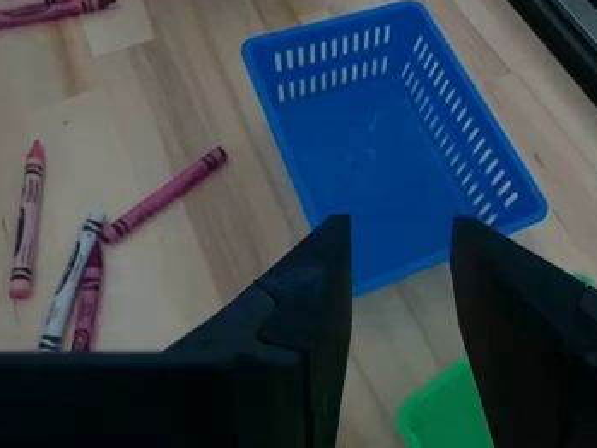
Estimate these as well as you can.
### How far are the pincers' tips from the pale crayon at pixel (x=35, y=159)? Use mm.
282 millimetres

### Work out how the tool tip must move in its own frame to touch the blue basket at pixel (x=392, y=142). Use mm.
right 13 millimetres, down 67 millimetres and forward 232 millimetres

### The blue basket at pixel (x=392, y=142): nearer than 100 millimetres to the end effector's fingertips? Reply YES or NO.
NO

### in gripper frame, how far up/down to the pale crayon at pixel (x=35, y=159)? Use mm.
down 64 millimetres

